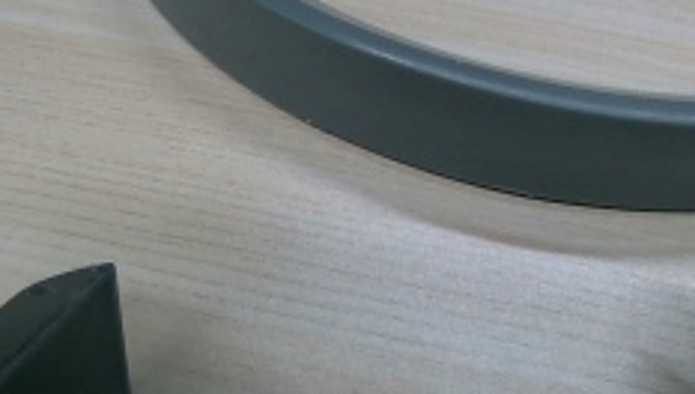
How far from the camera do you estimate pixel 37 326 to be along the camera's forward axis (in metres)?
0.065

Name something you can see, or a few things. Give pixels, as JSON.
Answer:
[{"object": "ring", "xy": [562, 117]}]

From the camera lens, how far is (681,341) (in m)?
0.101

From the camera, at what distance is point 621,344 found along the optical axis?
10.1cm

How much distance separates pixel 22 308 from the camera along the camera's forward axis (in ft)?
0.227

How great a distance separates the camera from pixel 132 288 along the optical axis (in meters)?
0.108

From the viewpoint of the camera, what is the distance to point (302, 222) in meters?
0.114

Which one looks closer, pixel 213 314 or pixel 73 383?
pixel 73 383

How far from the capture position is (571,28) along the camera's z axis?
5.46 inches

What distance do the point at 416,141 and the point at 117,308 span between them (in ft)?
0.189

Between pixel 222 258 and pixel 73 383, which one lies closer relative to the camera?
pixel 73 383

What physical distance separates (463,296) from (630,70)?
0.205 feet

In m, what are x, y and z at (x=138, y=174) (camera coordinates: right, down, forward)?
(-0.038, -0.004, 0.120)

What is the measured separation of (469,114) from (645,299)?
1.67 inches

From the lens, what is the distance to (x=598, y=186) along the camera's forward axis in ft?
0.359

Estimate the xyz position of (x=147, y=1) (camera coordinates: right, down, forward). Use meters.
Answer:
(-0.043, -0.042, 0.144)

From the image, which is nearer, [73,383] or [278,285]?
[73,383]

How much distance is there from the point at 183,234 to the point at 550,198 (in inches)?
2.54
